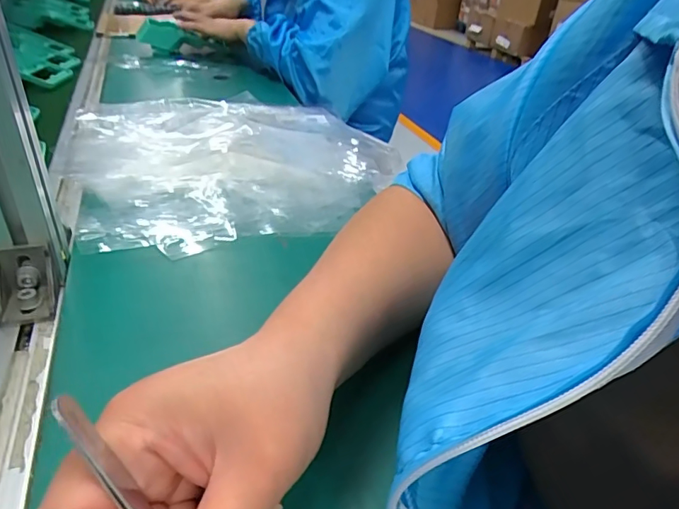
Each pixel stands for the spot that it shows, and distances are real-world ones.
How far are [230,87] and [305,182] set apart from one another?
0.470 m

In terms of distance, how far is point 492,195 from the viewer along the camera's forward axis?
293 millimetres

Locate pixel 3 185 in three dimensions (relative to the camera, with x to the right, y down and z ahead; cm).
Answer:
(-22.7, -4.7, 33.2)

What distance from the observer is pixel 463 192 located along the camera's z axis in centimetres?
31.7

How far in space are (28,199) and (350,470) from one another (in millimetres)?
282

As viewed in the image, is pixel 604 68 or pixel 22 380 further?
pixel 22 380

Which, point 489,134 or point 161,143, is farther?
point 161,143

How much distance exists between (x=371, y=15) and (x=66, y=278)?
0.688 meters

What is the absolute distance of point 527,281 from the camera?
0.633ft

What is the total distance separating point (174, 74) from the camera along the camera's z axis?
0.939 meters

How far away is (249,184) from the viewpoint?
1.734 ft

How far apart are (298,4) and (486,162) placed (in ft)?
2.341

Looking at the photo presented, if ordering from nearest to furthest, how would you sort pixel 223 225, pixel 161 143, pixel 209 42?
1. pixel 223 225
2. pixel 161 143
3. pixel 209 42

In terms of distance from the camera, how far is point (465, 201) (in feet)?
1.033

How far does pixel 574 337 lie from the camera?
16.1 cm

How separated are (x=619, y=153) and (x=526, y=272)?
2.23 inches

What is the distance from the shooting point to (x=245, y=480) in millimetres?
166

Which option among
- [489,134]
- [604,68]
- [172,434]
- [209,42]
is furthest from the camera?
[209,42]

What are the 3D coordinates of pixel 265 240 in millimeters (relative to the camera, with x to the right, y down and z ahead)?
(-67, -13, 448)

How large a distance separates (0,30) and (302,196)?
0.289 metres

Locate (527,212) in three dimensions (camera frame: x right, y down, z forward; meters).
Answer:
(0.079, -0.018, 0.206)

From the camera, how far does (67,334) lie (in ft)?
1.096

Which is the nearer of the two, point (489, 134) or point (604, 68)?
point (604, 68)
